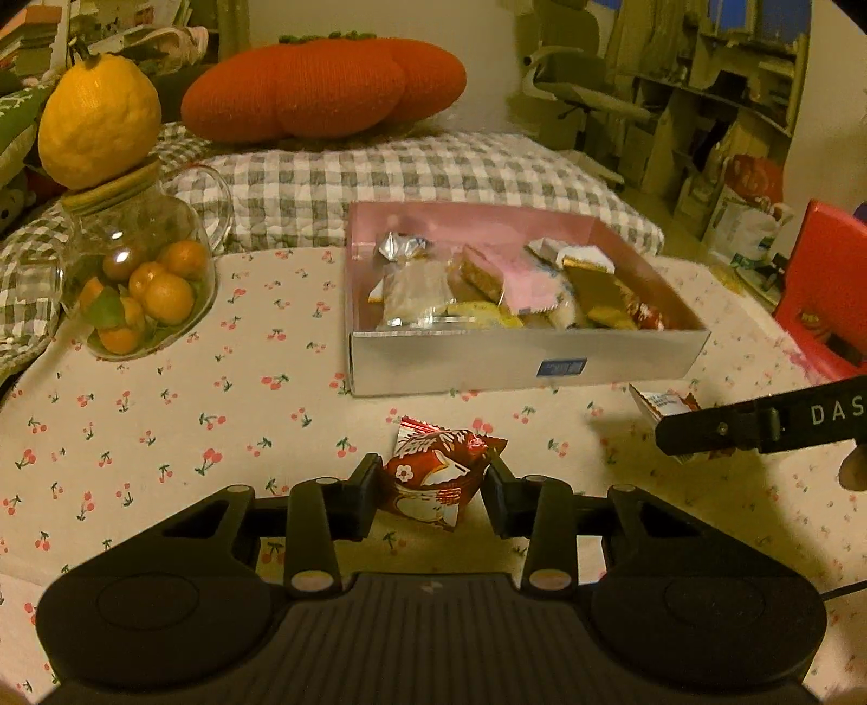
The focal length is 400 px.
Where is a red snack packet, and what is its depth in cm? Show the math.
Pixel: (434, 472)
Edge pixels: (424, 523), (452, 430)
Size in the image = sqrt((452 - 424)^2 + (523 - 430)^2) = 97 px
Actual size ≈ 3.4 cm
Distance from the camera = focal length * actual size / size in the image = 400 * 3.4 / 97 = 14.0 cm
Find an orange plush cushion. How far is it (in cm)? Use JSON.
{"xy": [318, 87], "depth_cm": 30.7}
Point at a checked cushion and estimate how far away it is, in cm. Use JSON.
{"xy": [406, 185], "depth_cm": 36.9}
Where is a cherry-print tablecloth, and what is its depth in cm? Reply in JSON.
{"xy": [162, 408], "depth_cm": 21.3}
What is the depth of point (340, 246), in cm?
37.1
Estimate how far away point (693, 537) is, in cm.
6.3
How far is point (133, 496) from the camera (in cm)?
16.6
